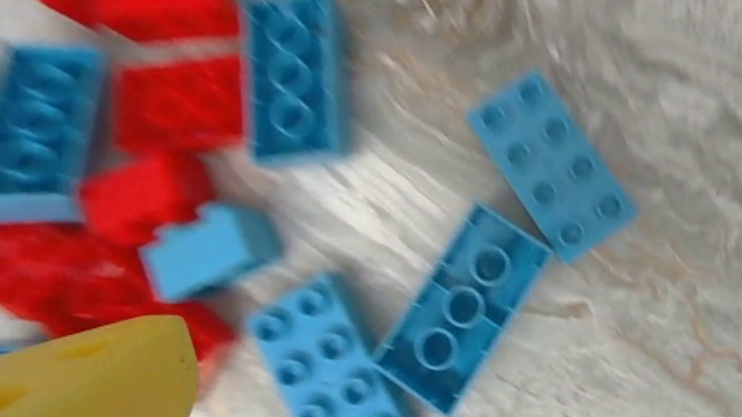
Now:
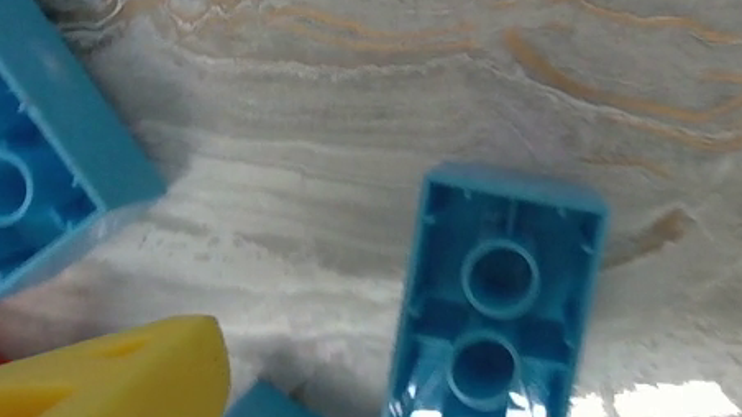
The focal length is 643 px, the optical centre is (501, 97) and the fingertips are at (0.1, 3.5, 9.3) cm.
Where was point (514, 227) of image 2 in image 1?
[507, 247]
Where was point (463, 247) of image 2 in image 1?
[479, 242]
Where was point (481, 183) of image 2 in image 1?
[501, 219]
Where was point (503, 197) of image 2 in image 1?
[509, 228]
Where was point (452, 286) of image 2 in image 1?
[464, 260]
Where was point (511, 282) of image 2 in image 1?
[492, 274]
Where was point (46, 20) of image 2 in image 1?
[344, 54]
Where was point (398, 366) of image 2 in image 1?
[420, 293]
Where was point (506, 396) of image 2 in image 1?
[467, 328]
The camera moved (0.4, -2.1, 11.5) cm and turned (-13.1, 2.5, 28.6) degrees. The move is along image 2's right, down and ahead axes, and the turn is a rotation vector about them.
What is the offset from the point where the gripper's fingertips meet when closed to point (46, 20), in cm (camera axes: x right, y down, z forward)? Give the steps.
In image 1: (344, 54)
Lens distortion: small
Corrected for the turn = (344, 54) rotated by (13.1, -2.5, -28.6) degrees = (272, -1)
Shift in x = 272 - 46 = 226 px
Pixels from centre = 272 - 501 = -229 px
Depth = (focal length * move right - pixels from centre * move ahead) / shift = (643 * 0.4 - (-229) * 11.5) / 226 = (257.2 - (-2633.5)) / 226 = 2890.7 / 226 = 12.8 cm
Right of the camera: about -9.2 cm
Down from the camera: about -1.6 cm
From the fingertips = (right, down, depth) - fingertips = (-9.2, -1.6, 12.8) - (0.1, 3.5, 9.3) = (-9.3, -5.1, 3.5) cm
Between the fingers? no
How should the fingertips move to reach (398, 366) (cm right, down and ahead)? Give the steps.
In image 1: (420, 293)
Lens distortion: small
Corrected for the turn = (420, 293) rotated by (13.1, -2.5, -28.6) degrees = (461, 167)
Shift in y = 167 - 366 = -199 px
Pixels from centre = 167 - 97 = 70 px
Depth = (focal length * move down - pixels from centre * move ahead) / shift = (643 * (-2.1) - 70 * 11.5) / (-199) = (-1350.3 - 805) / (-199) = -2155.3 / (-199) = 10.8 cm
Right of the camera = (x - centre x) * depth / focal length = (398 - 501) * 10.8 / 643 = -1.7 cm
Down from the camera = (y - centre y) * depth / focal length = (366 - 97) * 10.8 / 643 = 4.5 cm
From the fingertips = (right, down, depth) - fingertips = (-1.7, 4.5, 10.8) - (0.1, 3.5, 9.3) = (-1.8, 1.0, 1.5) cm
Between the fingers? maybe
